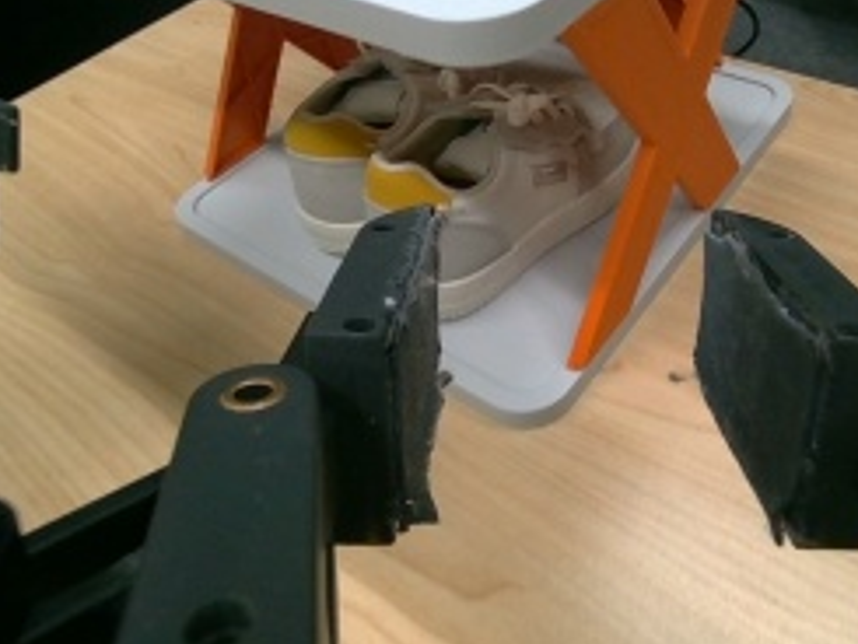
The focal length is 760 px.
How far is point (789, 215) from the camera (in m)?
0.362
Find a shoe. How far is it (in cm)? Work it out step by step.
Position in the image: (520, 159)
Opposite edges: (452, 102), (552, 245)
Size in pixels = √((552 - 452)² + (245 - 102)²) = 174 px
True size ≈ 7.5 cm
Distance = focal length × true size / size in pixels = 760 × 7.5 / 174 = 32.8 cm
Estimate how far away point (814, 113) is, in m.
0.417
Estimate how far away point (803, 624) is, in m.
0.234
